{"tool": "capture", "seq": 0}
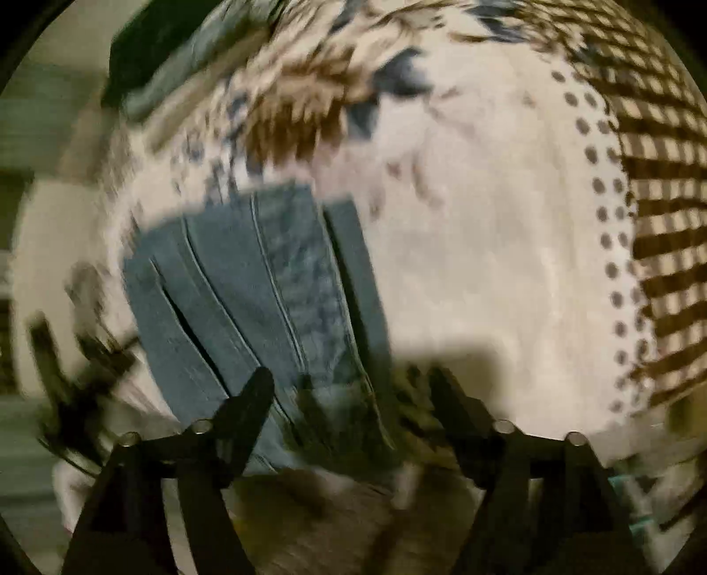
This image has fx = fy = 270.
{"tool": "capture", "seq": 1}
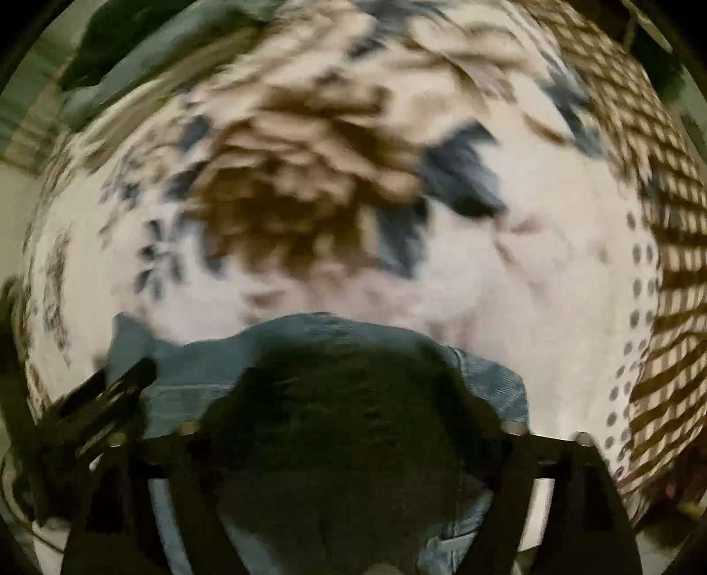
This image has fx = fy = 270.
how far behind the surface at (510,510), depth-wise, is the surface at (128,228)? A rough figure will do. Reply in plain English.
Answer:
Behind the surface at (510,510), at a greater camera distance, sits the surface at (128,228), by 179 millimeters.
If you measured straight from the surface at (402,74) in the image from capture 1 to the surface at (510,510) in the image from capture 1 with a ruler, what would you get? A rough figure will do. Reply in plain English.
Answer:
Taking depth into account, the surface at (402,74) in the image from capture 1 and the surface at (510,510) in the image from capture 1 are 256 millimeters apart.
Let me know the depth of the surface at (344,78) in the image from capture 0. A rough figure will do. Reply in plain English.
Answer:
The image puts the surface at (344,78) in the image from capture 0 at a depth of 189 millimeters.
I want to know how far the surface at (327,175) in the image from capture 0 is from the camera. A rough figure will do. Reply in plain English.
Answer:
Measured from the camera, the surface at (327,175) in the image from capture 0 is 211 millimeters away.
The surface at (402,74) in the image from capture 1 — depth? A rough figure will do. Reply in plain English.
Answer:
The distance between the lens and the surface at (402,74) in the image from capture 1 is 155 millimeters.
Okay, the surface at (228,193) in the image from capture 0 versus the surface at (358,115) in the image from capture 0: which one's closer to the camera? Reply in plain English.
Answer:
Between the surface at (228,193) in the image from capture 0 and the surface at (358,115) in the image from capture 0, the one that comes first in depth is the surface at (358,115) in the image from capture 0.
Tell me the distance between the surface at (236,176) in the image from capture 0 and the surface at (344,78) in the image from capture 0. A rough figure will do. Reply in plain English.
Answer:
A straight line from the surface at (236,176) in the image from capture 0 to the surface at (344,78) in the image from capture 0 would be 161 millimeters long.
